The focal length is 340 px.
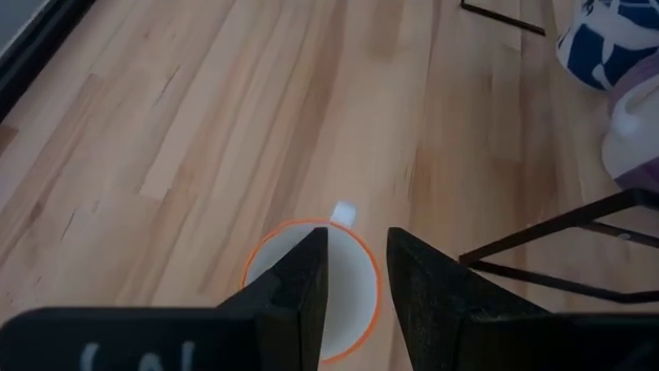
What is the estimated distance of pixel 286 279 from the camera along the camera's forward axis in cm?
7.1

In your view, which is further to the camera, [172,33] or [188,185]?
[172,33]

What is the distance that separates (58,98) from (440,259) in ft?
1.281

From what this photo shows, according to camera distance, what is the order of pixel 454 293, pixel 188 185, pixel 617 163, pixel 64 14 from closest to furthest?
pixel 454 293, pixel 617 163, pixel 188 185, pixel 64 14

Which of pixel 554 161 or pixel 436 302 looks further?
pixel 554 161

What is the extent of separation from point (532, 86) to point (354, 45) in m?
0.259

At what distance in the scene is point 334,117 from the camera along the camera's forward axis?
384 millimetres

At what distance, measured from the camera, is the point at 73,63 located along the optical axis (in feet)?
1.126

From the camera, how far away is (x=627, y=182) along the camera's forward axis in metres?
0.218

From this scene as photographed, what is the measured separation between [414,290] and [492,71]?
0.474 m

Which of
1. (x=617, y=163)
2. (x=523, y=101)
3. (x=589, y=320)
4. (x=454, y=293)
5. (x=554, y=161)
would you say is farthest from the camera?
(x=523, y=101)

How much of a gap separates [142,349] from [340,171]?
327 mm

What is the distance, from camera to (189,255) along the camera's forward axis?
0.974ft

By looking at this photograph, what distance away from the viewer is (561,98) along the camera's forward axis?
47.6cm

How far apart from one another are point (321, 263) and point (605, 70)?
0.915 ft

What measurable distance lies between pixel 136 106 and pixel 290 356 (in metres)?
0.359

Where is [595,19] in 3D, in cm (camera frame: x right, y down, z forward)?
(18.9, -11.8, 23.8)

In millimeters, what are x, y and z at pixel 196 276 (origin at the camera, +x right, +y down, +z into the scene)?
(-114, 78, 291)

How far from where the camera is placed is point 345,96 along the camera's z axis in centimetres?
39.9

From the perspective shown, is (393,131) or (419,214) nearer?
(419,214)

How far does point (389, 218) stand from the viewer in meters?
0.350

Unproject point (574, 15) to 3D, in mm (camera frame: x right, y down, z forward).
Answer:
(191, -133, 262)

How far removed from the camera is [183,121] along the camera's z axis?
0.344 metres
